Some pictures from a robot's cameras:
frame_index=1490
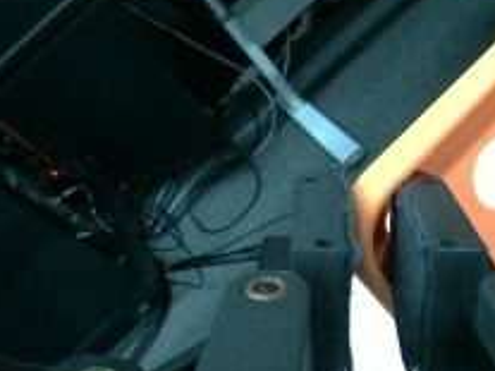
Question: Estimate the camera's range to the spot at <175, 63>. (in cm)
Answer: 170 cm.

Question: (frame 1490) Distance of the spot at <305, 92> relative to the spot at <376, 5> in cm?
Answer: 40 cm.

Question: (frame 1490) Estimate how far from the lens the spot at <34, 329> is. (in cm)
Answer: 125 cm.

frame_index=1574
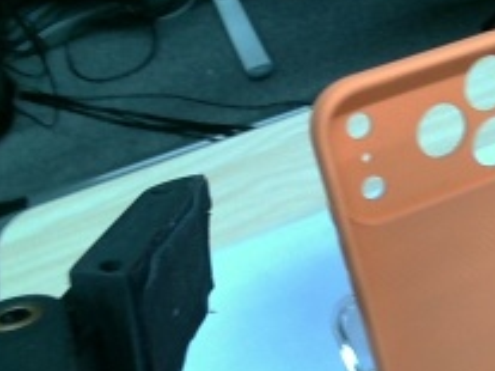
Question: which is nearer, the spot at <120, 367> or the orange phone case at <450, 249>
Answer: The spot at <120, 367>.

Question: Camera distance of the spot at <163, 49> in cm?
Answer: 149 cm.

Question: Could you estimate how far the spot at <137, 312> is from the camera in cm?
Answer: 8 cm.

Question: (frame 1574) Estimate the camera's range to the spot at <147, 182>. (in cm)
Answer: 35 cm.

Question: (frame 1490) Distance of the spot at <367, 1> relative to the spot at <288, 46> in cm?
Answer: 33 cm.

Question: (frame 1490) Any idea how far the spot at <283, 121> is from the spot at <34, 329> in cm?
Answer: 89 cm.

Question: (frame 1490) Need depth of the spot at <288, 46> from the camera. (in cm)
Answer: 178 cm.

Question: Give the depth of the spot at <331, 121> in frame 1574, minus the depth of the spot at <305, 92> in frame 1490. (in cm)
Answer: -155 cm.

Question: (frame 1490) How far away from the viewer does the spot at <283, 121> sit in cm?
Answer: 166 cm.

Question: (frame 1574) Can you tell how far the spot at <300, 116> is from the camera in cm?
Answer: 36 cm.

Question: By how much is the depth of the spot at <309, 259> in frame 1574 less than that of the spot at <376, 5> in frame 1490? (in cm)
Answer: 148 cm.

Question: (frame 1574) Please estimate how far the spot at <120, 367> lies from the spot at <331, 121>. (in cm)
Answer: 9 cm.

